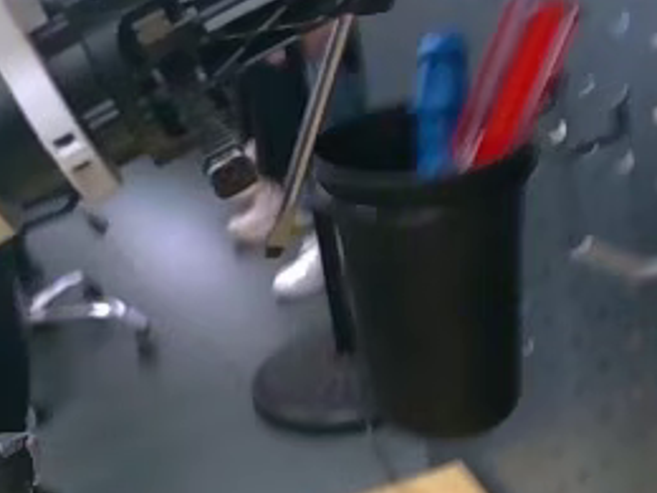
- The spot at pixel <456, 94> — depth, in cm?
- Approx. 36.5 centimeters.
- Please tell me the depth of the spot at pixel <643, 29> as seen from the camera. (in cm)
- Approx. 34.4 centimeters.
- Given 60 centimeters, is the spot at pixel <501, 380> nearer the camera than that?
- Yes.
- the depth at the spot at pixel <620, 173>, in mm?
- Approx. 379 millimeters.
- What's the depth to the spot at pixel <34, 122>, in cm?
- Approx. 24.0 centimeters.
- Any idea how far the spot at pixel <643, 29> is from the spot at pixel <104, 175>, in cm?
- Approx. 19.3 centimeters.
